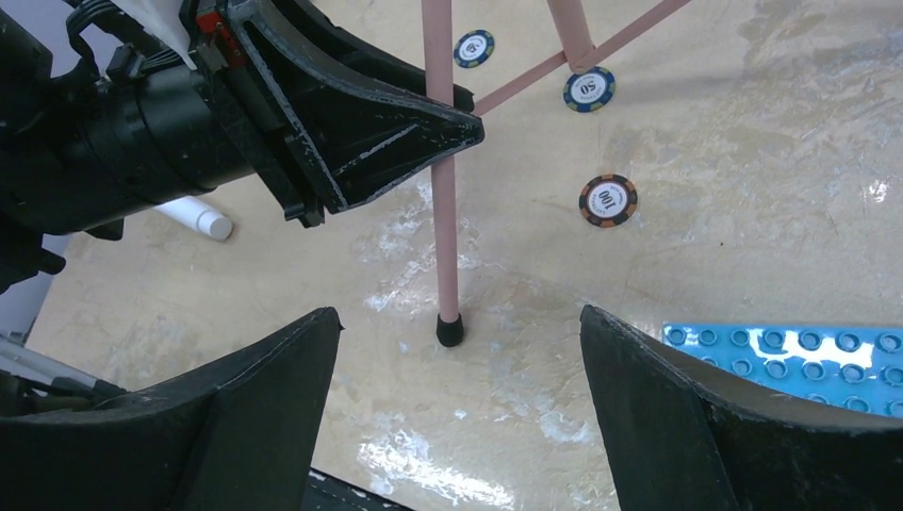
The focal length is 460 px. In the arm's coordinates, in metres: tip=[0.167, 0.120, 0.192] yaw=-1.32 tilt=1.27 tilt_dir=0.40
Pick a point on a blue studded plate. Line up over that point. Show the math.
Blue studded plate: pixel (828, 364)
Spot straight below the gripper: (580, 405)
Offset right in the picture ≈ 0.134 m
Offset up in the picture ≈ 0.010 m
Picture right, in the arm's axes = (cos(yaw), sin(yaw)) = (cos(-1.32), sin(-1.32)) = (0.248, -0.969)
Picture up, in the arm's axes = (-sin(yaw), cos(yaw)) = (0.969, 0.248)
Move = offset right × picture right + offset up × picture up = 0.134 × (0.248, -0.969) + 0.010 × (0.969, 0.248) = (0.043, -0.127) m
New position = tip + move = (0.167, 0.120) + (0.043, -0.127) = (0.210, -0.007) m
Distance to move = √(0.043² + (-0.127)²) = 0.134 m
Already lined up (within 0.02 m)? 0.134 ≥ 0.02, so no
